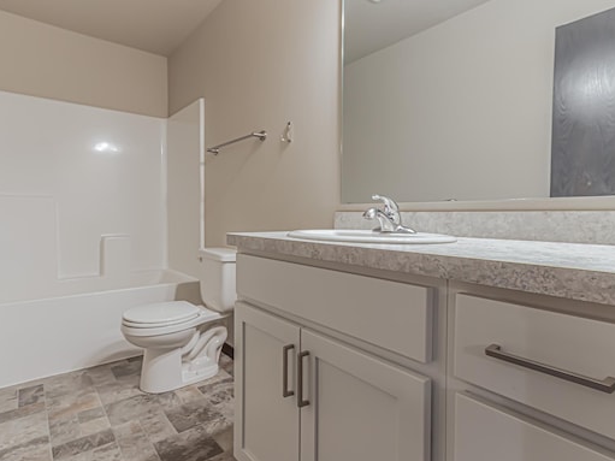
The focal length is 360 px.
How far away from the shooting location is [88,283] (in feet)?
9.27

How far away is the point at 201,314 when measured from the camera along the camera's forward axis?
1.99 m

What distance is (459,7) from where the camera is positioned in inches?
48.2

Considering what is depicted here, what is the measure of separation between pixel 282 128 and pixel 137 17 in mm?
1690

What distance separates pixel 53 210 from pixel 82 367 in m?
1.29

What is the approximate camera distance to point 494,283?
559 millimetres

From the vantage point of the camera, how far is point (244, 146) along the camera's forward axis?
218 cm

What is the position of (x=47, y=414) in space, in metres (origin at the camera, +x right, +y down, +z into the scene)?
(-1.23, 0.87, 1.64)

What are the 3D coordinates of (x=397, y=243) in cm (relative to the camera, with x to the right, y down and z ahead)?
(21, 3, 86)

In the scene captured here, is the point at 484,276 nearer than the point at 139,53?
Yes

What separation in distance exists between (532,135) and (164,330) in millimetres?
1701

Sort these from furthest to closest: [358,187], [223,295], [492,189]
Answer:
[223,295]
[358,187]
[492,189]

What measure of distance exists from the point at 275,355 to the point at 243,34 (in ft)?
6.49

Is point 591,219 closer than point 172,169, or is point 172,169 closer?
point 591,219

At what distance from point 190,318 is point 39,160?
190 cm

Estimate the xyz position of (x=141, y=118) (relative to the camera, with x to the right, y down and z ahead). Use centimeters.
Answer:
(-148, -100, 313)

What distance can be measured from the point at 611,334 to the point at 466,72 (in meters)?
0.98

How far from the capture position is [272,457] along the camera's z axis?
1.06m

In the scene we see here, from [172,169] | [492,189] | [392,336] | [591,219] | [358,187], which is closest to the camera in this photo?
[392,336]

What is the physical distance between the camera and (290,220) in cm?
185

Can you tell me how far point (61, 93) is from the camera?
9.09 feet

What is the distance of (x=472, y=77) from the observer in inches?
46.6

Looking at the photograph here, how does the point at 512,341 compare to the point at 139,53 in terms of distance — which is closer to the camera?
the point at 512,341
